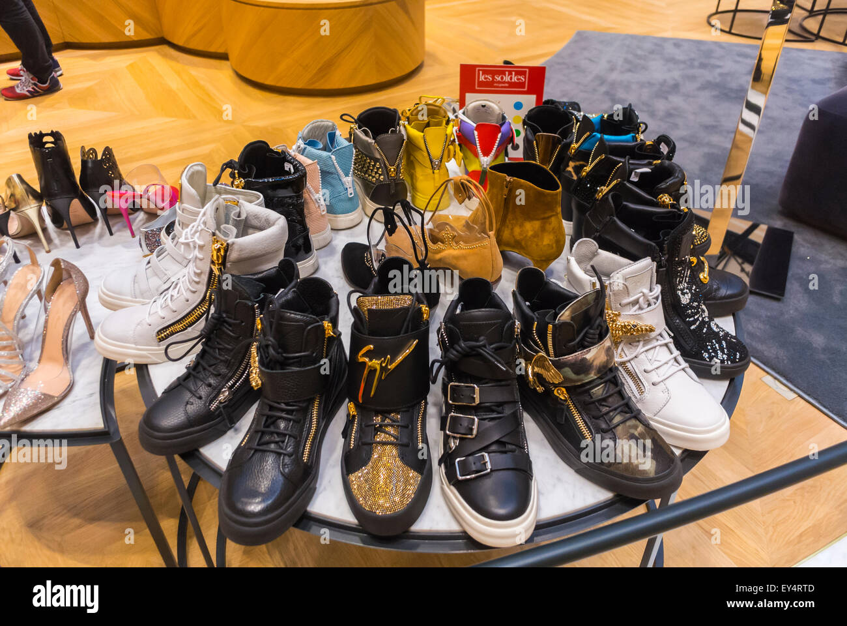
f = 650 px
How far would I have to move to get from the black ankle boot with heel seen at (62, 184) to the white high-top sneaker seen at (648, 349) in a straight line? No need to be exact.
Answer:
About 34 in
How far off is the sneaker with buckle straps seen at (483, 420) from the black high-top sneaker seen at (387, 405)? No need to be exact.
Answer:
About 4 in
